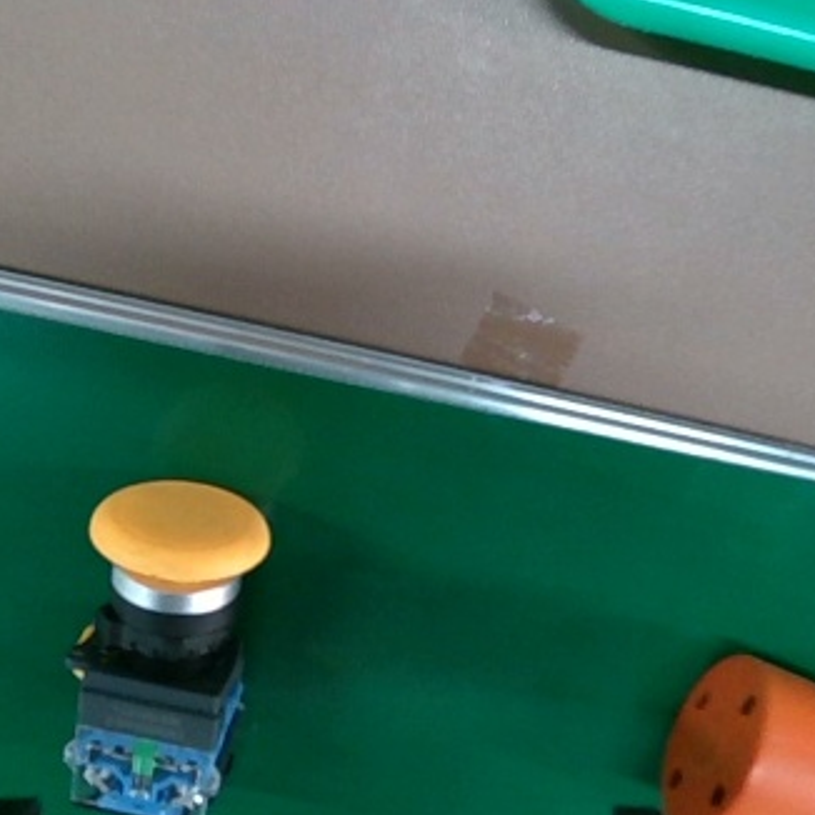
Tell me the actual length of the yellow button. Use cm. Use a full sentence.
At its longest, the yellow button measures roughly 3.9 centimetres.
